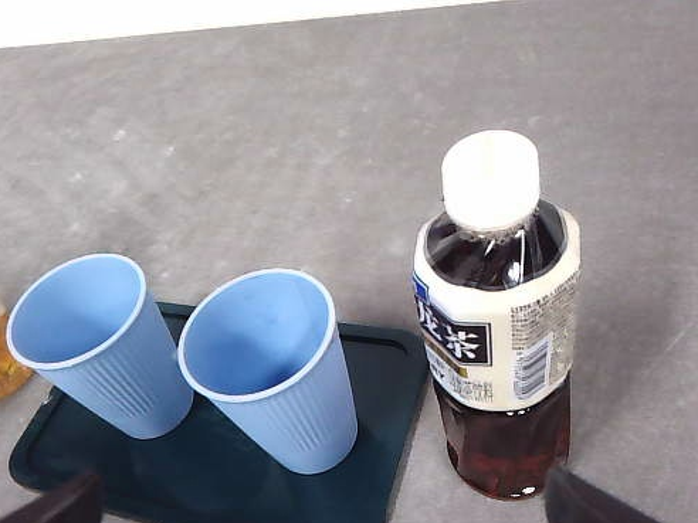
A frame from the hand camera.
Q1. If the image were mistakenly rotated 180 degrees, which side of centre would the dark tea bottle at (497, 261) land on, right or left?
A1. Left

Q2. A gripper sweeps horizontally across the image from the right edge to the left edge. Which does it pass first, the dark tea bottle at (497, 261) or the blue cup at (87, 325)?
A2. The dark tea bottle

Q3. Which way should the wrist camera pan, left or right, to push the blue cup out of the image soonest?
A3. Right

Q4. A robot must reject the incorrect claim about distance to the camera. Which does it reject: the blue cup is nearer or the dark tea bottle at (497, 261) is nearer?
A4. The blue cup is nearer

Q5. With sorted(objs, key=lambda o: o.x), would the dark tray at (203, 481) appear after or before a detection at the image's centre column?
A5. Before

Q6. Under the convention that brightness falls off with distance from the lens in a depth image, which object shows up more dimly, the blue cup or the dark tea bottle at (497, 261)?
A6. The blue cup

